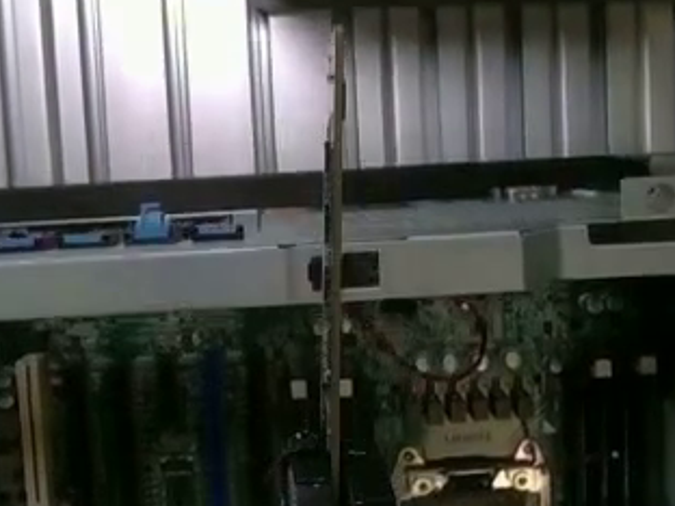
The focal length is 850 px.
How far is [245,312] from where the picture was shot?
388 millimetres

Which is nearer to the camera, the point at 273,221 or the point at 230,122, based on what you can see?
the point at 273,221

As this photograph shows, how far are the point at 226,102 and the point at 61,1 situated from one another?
3.52 inches

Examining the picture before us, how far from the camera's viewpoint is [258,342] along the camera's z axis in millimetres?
389

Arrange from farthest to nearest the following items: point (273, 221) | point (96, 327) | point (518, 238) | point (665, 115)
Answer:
point (665, 115)
point (96, 327)
point (273, 221)
point (518, 238)

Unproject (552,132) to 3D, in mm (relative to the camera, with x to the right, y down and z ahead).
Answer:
(100, -57, 408)

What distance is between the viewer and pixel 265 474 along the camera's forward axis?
1.296 feet

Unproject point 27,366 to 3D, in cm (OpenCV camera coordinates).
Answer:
(-13.8, 5.0, 36.8)

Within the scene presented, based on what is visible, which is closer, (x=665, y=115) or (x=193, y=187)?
(x=193, y=187)

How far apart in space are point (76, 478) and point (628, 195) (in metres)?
0.270

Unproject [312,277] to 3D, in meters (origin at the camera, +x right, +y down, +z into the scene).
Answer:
(-0.007, 0.007, 0.236)

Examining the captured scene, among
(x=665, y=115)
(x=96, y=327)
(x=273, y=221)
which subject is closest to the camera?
(x=273, y=221)

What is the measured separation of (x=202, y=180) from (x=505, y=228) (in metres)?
0.175

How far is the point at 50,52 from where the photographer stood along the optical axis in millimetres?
382

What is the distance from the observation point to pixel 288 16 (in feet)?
1.285

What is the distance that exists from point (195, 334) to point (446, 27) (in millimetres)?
184

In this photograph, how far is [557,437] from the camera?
407mm

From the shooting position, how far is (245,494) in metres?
0.396

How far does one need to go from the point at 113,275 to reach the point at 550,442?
0.825ft

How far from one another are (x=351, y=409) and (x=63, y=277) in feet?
0.638

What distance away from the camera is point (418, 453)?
40.1cm

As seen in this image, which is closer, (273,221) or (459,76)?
(273,221)

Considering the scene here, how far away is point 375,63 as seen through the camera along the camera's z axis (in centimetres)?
39.7
